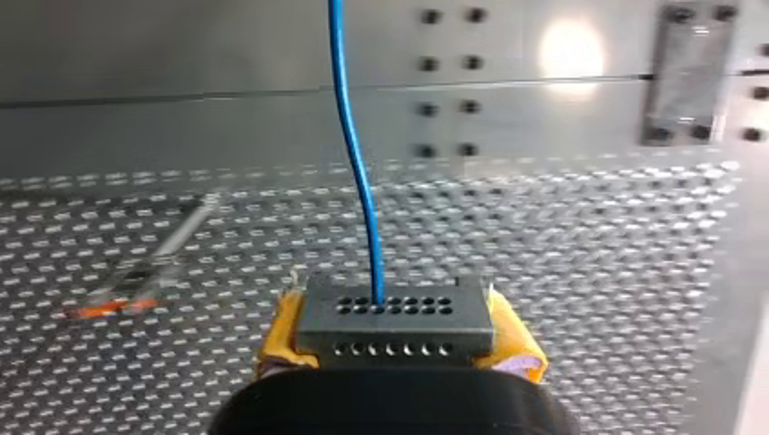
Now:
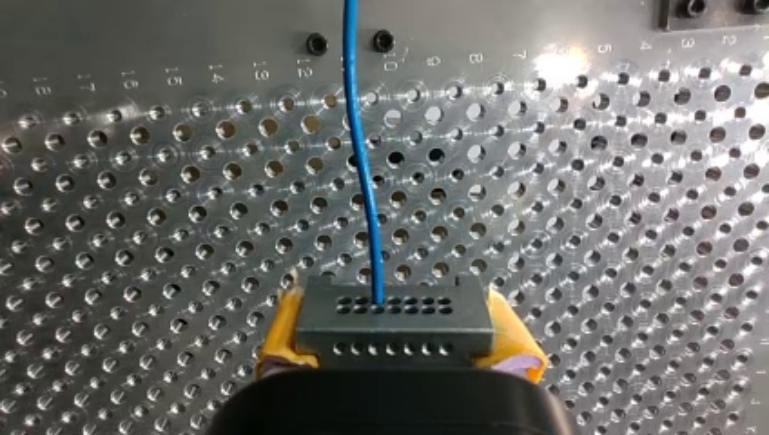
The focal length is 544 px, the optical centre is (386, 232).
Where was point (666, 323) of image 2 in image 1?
[639, 327]
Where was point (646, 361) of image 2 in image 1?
[625, 351]
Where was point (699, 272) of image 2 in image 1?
[661, 294]
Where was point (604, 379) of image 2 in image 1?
[597, 363]
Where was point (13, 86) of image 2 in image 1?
[235, 169]
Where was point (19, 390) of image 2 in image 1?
[210, 358]
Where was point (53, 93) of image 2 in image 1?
[259, 174]
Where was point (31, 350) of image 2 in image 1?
[223, 332]
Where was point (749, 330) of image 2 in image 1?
[695, 333]
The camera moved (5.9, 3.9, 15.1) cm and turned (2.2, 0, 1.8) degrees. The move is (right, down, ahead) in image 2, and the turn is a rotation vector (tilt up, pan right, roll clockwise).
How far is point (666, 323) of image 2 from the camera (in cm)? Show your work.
Match in image 1: (639, 327)
Lens distortion: small
Without the rotation = (639, 327) rotated by (-2.2, 0, -1.8) degrees = (644, 341)
Parallax in x = 644 - 666 = -22 px
Pixels from centre = 644 - 386 = 258 px
Depth = (focal length · move right - pixels from centre · move ahead) / parallax = (544 · 5.9 - 258 · 15.1) / (-22) = (3209.6 - 3895.8) / (-22) = -686.2 / (-22) = 31.2 cm
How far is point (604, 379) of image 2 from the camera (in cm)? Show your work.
Match in image 1: (597, 363)
Lens distortion: small
Without the rotation = (597, 363) rotated by (-2.2, 0, -1.8) degrees = (603, 379)
Parallax in x = 603 - 604 = -1 px, too small to triangulate
Depth by eye ≈ 31.3 cm
